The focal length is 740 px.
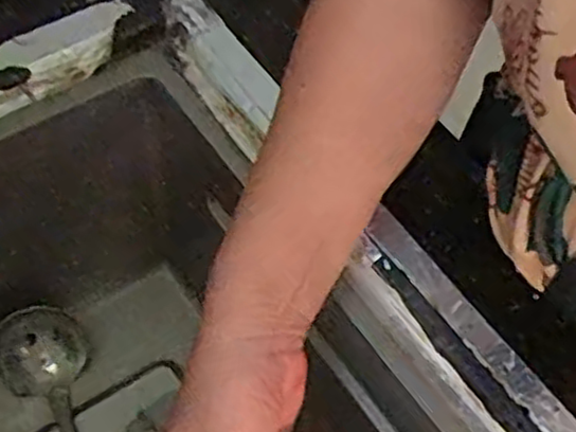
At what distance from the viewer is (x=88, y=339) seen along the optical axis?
0.553 m

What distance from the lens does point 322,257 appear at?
321 mm

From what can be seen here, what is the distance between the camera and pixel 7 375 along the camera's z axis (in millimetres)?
532

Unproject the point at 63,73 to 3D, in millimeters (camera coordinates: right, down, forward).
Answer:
(-132, -83, 436)

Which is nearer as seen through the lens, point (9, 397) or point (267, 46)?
point (267, 46)

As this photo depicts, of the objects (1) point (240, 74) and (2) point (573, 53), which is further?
(1) point (240, 74)

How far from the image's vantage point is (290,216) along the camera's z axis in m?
0.314

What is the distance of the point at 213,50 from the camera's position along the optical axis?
1.460 feet

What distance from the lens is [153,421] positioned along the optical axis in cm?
50.2

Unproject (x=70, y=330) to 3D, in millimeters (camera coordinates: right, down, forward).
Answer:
(-165, 87, 548)

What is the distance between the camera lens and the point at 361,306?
37.4 centimetres

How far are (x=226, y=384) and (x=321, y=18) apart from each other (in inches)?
6.39

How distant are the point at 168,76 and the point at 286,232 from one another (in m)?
0.171

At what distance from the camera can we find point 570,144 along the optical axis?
22.0 centimetres

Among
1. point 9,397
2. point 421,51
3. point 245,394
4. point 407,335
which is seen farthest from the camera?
point 9,397

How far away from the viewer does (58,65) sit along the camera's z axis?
0.436m

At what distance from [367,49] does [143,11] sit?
0.619 ft

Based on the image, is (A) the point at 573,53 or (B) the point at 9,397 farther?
(B) the point at 9,397

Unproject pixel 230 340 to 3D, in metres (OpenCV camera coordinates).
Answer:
(-0.023, 0.050, 0.295)

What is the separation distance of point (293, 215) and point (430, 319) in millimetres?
98

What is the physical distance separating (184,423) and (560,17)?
19.7cm

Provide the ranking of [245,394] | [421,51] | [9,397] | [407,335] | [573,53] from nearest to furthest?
[573,53] → [245,394] → [421,51] → [407,335] → [9,397]
